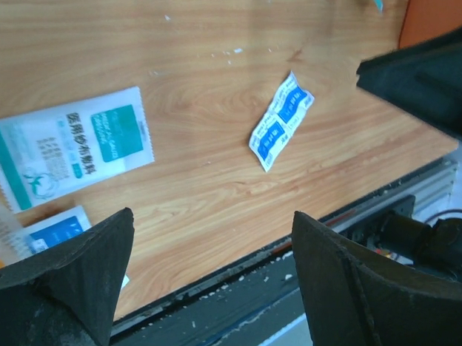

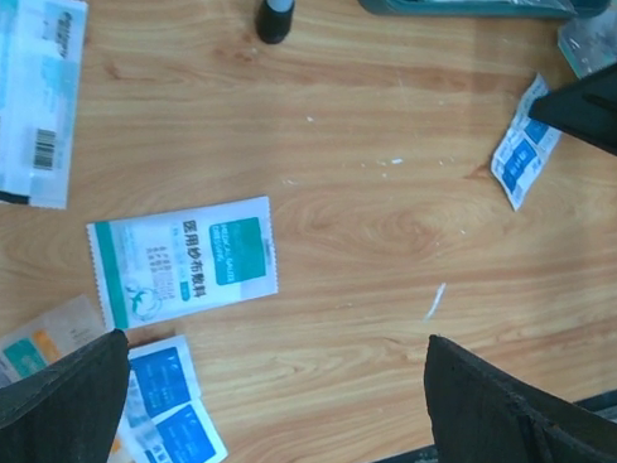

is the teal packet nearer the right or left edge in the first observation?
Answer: left
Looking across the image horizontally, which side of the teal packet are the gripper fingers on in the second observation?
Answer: right
